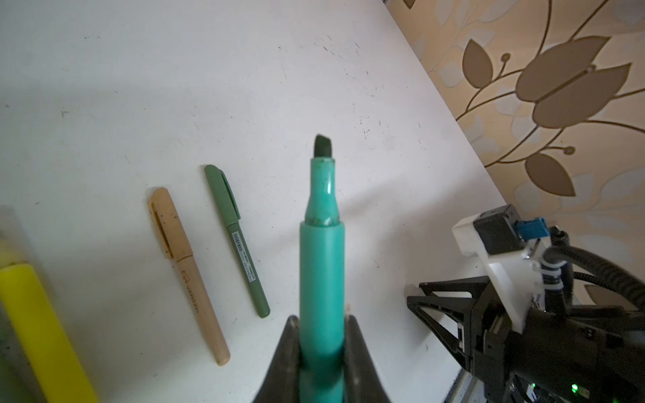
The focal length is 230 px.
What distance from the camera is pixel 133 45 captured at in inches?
8.91

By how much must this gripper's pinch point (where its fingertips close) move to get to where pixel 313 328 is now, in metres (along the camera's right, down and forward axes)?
(-0.002, -0.017, -0.032)

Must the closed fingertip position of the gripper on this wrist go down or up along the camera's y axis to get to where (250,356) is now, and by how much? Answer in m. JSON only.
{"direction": "down", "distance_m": 0.066}

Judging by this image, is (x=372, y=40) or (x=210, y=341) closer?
(x=210, y=341)

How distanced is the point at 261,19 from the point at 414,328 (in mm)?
449

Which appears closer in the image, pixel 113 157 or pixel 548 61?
pixel 113 157

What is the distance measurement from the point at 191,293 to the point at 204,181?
93 mm

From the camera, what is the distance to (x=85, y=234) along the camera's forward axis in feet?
0.520

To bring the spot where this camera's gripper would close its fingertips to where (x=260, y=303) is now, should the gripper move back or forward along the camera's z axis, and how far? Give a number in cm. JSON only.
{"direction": "forward", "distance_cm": 9.4}

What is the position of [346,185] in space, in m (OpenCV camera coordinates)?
(0.032, -0.018, 0.294)

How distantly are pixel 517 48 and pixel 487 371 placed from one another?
0.601 meters

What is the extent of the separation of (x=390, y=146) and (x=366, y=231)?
16.4cm

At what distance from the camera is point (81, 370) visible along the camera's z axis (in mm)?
135

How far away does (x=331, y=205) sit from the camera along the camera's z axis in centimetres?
6.3

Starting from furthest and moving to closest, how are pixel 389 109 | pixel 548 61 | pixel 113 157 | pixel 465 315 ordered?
pixel 548 61
pixel 389 109
pixel 465 315
pixel 113 157

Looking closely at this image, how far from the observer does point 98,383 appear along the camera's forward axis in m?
0.137

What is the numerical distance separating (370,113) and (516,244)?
27.4 cm

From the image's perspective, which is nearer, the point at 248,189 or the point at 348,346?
the point at 348,346

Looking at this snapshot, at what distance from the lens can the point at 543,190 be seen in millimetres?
513

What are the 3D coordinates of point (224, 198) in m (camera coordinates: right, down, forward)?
(-0.088, -0.002, 0.204)

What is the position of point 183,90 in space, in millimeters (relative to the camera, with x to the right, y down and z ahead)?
(-143, -107, 234)

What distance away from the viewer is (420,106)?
482mm

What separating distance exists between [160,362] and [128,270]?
64mm

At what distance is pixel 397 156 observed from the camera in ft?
1.231

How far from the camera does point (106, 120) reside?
0.191 meters

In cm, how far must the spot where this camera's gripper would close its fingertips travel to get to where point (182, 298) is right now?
13.2

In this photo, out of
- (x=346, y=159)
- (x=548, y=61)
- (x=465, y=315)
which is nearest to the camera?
(x=465, y=315)
